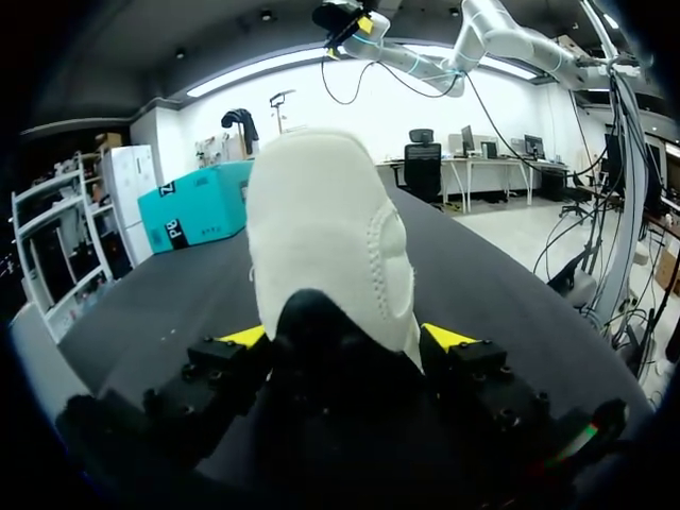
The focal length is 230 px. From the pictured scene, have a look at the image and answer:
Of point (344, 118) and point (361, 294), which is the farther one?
point (344, 118)

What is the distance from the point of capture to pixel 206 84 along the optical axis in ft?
7.042

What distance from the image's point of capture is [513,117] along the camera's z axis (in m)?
2.726

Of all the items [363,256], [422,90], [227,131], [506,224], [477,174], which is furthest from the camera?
[477,174]

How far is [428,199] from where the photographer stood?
254.7cm

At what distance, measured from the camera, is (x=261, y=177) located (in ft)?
0.234

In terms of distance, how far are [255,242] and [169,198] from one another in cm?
47.9

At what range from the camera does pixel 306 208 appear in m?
0.071

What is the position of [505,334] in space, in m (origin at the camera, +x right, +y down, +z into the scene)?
(0.106, 0.055, 0.112)

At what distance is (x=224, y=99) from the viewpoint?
2665 millimetres

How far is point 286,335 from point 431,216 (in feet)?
1.140

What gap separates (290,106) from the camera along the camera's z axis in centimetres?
276.1

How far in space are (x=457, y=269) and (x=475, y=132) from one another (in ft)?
13.077

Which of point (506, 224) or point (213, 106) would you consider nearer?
point (506, 224)

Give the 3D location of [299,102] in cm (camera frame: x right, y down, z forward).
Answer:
(-67.5, -218.3, 274.1)

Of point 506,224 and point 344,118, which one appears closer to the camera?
point 506,224

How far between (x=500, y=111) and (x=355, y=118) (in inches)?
108.01

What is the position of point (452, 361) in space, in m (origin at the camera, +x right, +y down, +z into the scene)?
(0.039, 0.041, 0.068)

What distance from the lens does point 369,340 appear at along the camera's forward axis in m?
0.073

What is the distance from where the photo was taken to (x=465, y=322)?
13.2cm

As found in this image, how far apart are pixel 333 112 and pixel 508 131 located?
318.8 cm

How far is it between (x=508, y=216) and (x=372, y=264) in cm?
329.6

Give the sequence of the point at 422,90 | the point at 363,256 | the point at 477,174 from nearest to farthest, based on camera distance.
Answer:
1. the point at 363,256
2. the point at 422,90
3. the point at 477,174
